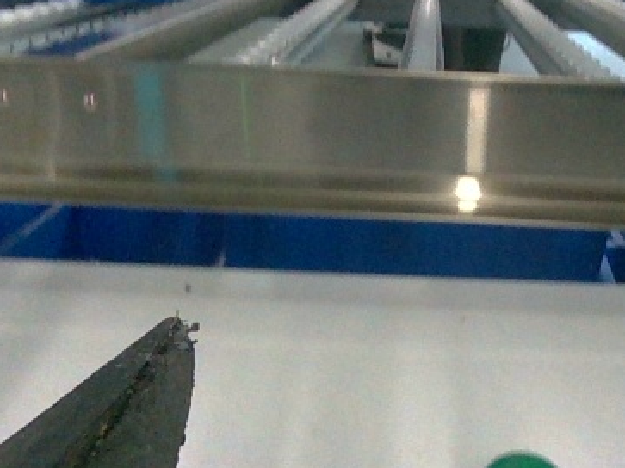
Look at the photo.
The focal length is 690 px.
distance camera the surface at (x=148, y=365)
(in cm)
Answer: Depth: 9.2 cm.
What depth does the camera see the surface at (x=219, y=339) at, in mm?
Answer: Approximately 478 mm.
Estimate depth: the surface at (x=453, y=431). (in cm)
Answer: That's 40.2 cm.
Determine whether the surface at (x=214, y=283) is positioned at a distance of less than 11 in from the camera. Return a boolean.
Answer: false
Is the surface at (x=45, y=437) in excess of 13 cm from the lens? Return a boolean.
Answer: false
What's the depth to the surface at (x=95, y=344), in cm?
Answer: Its depth is about 48.3 cm.
